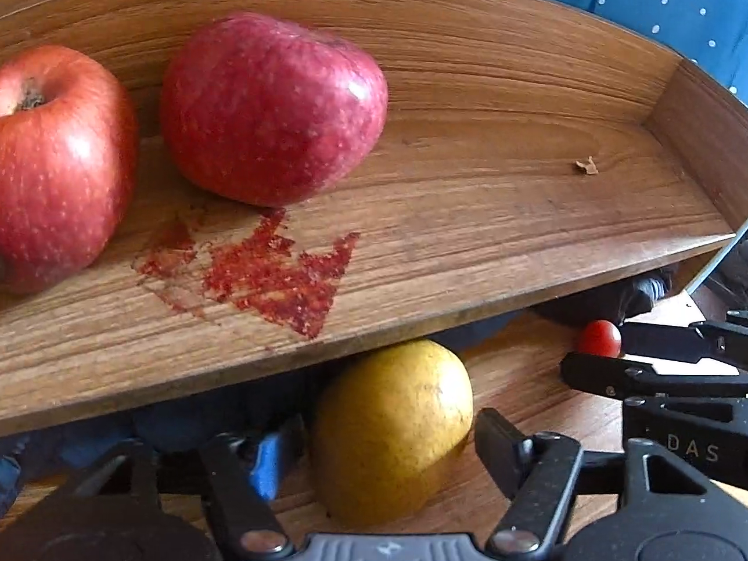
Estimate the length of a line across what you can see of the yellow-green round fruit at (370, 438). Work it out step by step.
Physical size ≈ 5.5 cm
Edges: (310, 455), (472, 411)
Size in pixels = sqrt((472 - 310)^2 + (455 - 411)^2) = 168 px
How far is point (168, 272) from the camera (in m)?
0.112
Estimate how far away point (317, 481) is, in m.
0.132
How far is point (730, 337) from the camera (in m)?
0.154
